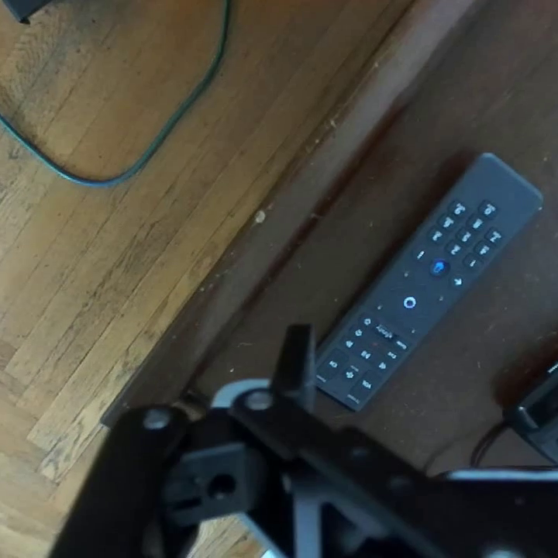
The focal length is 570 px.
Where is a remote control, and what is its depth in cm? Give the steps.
Pixel: (493, 202)
Opposite edges: (324, 392), (517, 173)
Span in pixels = √((517 − 324)² + (392 − 173)²) = 292 px
Actual span ≈ 17.2 cm
Depth = focal length × actual span / span in pixels = 570 × 17.2 / 292 = 33.6 cm
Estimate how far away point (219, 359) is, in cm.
36.0
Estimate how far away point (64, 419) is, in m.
1.127
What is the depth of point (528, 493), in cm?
9.2
